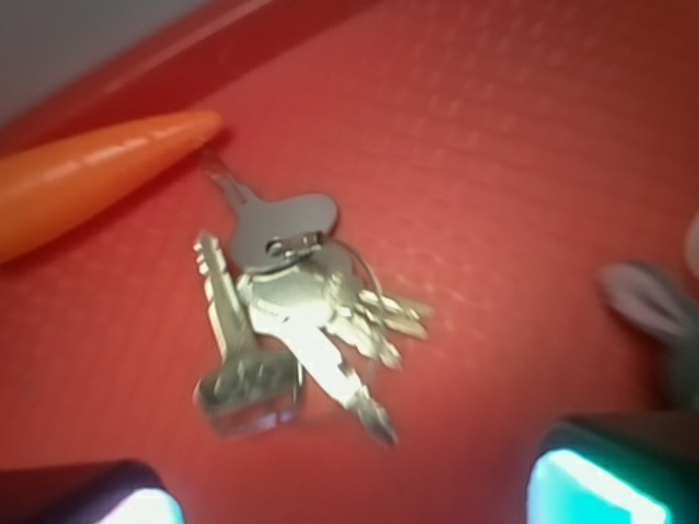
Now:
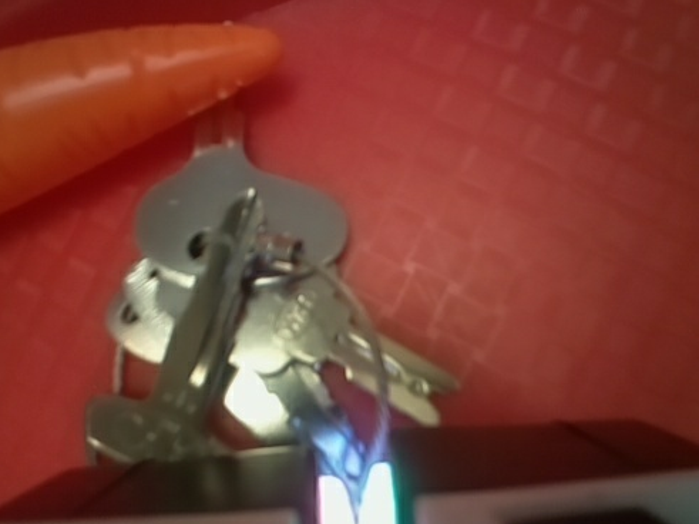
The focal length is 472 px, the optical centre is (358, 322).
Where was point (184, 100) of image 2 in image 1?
[171, 149]
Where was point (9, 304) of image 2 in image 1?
[84, 278]
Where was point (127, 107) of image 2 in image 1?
[142, 157]
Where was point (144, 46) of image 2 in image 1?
[147, 123]
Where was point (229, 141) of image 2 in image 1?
[199, 168]
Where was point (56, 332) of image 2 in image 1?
[113, 289]
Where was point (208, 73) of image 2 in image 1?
[182, 133]
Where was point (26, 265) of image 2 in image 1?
[92, 254]
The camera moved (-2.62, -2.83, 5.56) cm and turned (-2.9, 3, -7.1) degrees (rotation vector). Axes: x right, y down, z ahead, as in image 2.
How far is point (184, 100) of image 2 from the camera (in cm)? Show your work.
Match in image 1: (171, 149)
Lens distortion: small
Without the rotation = (171, 149) rotated by (2.9, -3, 7.1) degrees = (163, 93)
Shift in x = 163 - 184 = -21 px
Pixels from centre = 163 - 358 = -195 px
Depth = (focal length * move right - pixels from centre * move ahead) / shift = (472 * (-2.62) - (-195) * 5.56) / (-21) = (-1236.64 - (-1084.2)) / (-21) = -152.44 / (-21) = 7.3 cm
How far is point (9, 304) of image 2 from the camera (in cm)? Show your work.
Match in image 1: (84, 278)
Lens distortion: too large to triangulate
Depth ≈ 8.1 cm
